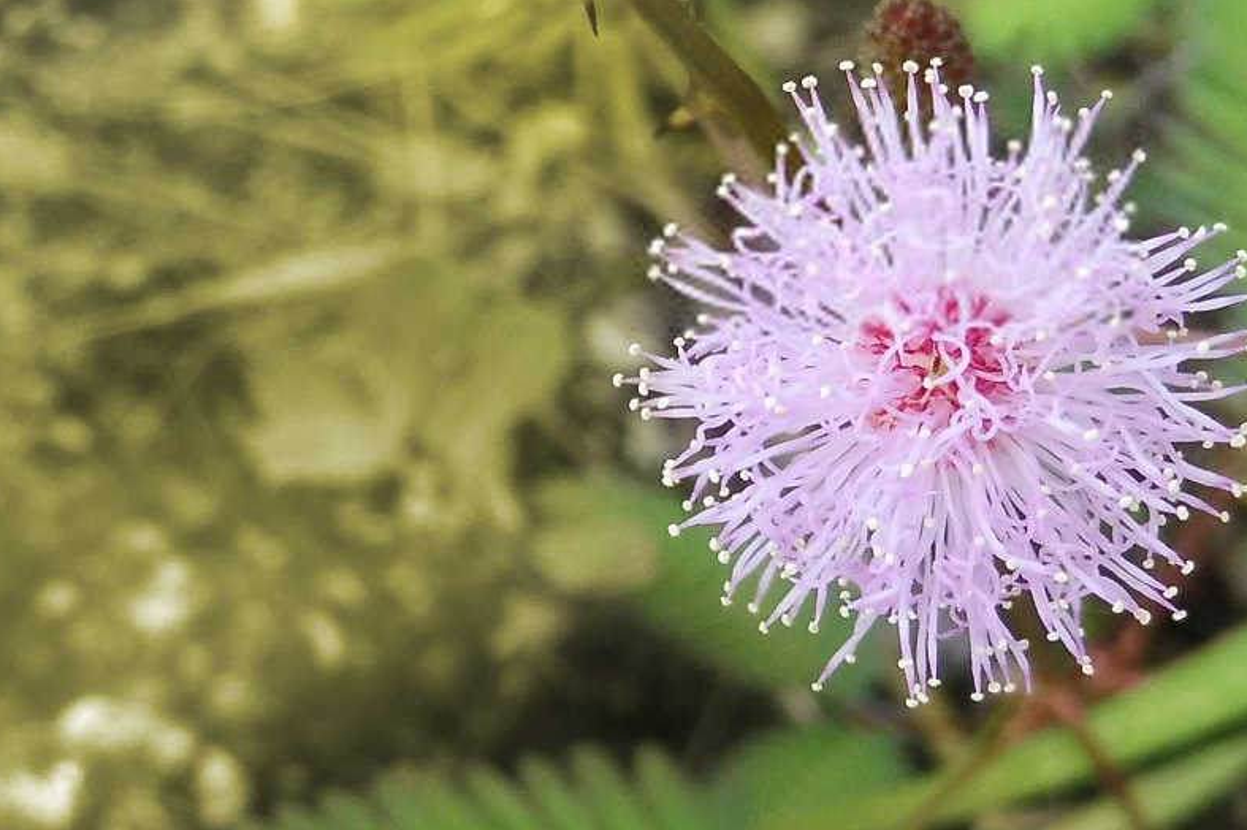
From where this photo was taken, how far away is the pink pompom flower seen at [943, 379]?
Roughly 8.5 centimetres.
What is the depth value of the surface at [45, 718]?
Roughly 12.6 centimetres.
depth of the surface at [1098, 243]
Roughly 8.6 centimetres.
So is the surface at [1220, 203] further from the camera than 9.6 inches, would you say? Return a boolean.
False
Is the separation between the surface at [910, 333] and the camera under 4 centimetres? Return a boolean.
False
